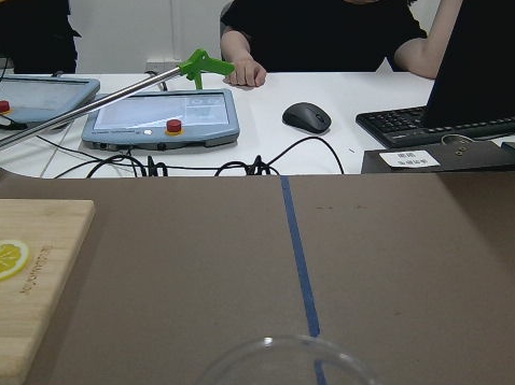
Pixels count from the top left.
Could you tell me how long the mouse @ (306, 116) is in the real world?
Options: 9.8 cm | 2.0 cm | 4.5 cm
9.8 cm
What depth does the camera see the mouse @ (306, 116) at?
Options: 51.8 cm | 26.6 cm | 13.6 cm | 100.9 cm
100.9 cm
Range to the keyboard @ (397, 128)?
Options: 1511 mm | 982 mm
982 mm
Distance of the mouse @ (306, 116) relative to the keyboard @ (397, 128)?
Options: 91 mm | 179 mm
179 mm
